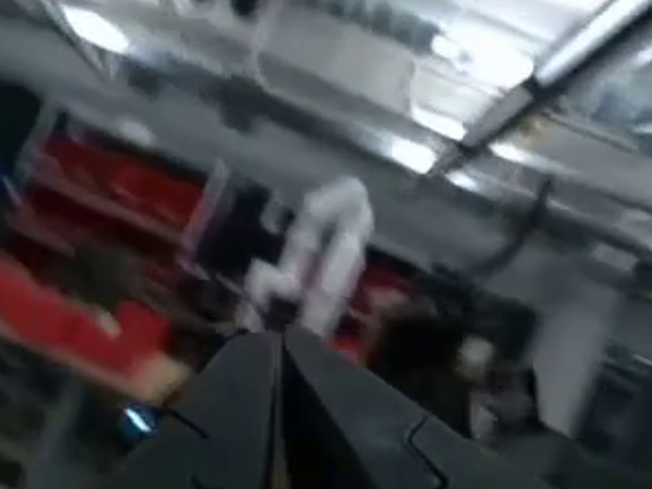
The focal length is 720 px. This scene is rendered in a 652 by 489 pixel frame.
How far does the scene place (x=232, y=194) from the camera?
4351mm

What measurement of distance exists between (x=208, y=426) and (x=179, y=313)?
3.37 metres

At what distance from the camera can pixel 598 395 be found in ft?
15.35

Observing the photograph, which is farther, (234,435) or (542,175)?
(542,175)

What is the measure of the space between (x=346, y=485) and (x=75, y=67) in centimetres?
496.9

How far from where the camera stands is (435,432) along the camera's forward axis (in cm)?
7.5

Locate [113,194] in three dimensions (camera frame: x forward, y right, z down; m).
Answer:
(4.309, -1.328, -0.308)

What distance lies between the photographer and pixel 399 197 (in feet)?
15.52

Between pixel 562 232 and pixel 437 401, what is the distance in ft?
14.84

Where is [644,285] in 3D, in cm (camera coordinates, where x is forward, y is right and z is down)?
(484.5, 198.5, 25.9)

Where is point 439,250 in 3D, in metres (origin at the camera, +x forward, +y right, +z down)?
(4.700, 0.698, 0.036)

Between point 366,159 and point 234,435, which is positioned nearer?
point 234,435

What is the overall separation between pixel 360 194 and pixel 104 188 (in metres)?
2.54

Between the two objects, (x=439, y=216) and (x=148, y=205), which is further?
(x=439, y=216)

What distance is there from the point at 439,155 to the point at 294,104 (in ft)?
3.15

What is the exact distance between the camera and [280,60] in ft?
14.46

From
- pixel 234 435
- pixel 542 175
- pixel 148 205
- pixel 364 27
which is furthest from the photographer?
pixel 542 175

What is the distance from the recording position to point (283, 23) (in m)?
4.34

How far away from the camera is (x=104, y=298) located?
344.7 cm

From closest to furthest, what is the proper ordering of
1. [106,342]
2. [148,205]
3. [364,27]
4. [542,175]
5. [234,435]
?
[234,435]
[106,342]
[364,27]
[148,205]
[542,175]

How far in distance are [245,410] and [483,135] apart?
368.5 cm

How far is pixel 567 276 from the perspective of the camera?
15.813 ft

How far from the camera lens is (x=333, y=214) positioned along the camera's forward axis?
227.3 centimetres
